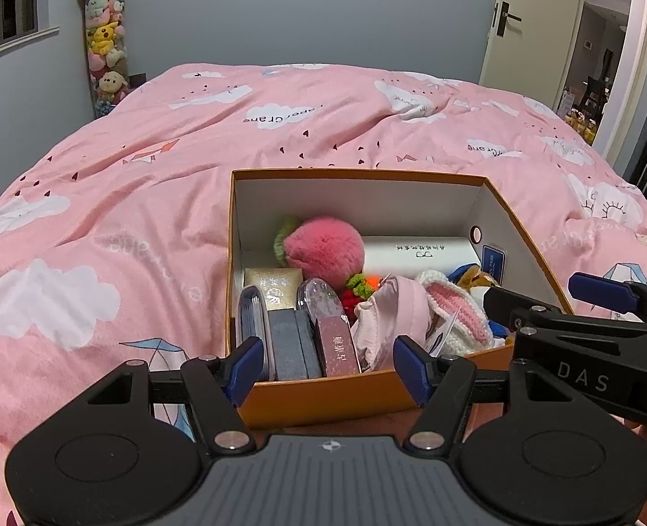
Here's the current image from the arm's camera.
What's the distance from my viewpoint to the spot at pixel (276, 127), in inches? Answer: 24.7 inches
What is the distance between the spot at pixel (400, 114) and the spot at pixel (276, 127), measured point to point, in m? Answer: 0.324 meters
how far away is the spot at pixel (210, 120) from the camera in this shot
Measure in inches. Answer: 24.9 inches
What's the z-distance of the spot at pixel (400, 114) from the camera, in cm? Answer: 74.9 centimeters
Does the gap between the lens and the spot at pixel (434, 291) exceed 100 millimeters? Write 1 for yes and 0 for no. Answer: 1
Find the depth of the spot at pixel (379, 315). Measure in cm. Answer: 25.7 centimeters
